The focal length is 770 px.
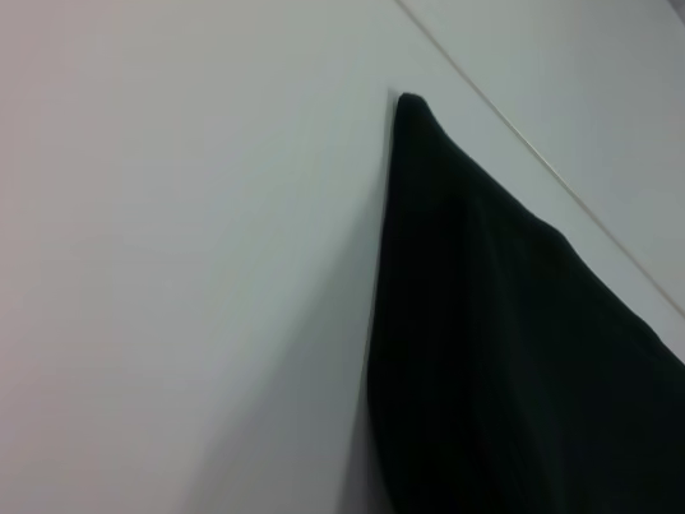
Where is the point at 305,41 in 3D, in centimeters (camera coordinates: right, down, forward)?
(-1.4, -8.2, 29.7)

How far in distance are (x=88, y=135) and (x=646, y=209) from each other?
43.0 cm

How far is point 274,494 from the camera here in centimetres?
20.0

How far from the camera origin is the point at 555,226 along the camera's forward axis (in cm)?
40.3

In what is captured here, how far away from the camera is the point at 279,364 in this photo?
219 mm

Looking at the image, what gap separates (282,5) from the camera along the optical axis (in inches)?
11.59

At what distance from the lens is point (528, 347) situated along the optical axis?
1.070 ft

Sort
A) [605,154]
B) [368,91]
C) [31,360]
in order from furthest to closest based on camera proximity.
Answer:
[605,154] → [368,91] → [31,360]

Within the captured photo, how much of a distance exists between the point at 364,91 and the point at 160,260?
14.3cm

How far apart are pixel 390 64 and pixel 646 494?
8.74 inches

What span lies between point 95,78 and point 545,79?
1.114ft

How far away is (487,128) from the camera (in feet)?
1.284

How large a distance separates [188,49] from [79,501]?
141 millimetres

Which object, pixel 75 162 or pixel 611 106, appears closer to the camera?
pixel 75 162

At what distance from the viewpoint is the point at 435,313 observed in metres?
0.275

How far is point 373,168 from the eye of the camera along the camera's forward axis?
0.297 m

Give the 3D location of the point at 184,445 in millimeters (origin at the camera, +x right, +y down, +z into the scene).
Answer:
(-37, 45, 185)

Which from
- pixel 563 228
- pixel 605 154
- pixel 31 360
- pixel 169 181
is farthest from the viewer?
pixel 605 154

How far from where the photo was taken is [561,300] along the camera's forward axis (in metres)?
0.365

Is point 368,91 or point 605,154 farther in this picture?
point 605,154

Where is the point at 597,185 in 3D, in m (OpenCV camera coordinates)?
(0.157, -0.044, 0.478)

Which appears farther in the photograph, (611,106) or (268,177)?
(611,106)
